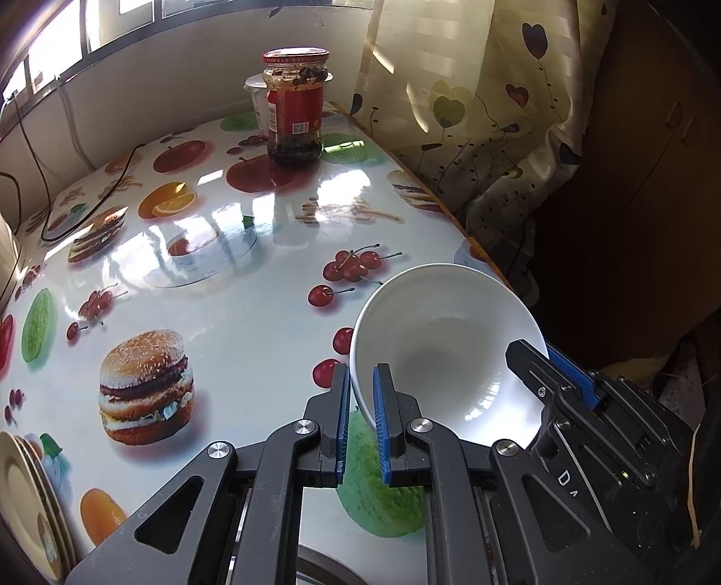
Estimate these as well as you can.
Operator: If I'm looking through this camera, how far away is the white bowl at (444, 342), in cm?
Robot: Roughly 15.4 centimetres
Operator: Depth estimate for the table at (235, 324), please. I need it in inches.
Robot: Roughly 7.1 inches
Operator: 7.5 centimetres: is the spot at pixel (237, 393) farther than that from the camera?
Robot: Yes
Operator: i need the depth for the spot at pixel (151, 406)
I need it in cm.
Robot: Roughly 13.9 centimetres
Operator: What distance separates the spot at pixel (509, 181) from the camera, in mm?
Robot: Roughly 370 millimetres
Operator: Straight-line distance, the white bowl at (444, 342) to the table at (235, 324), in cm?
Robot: Roughly 13.9 centimetres
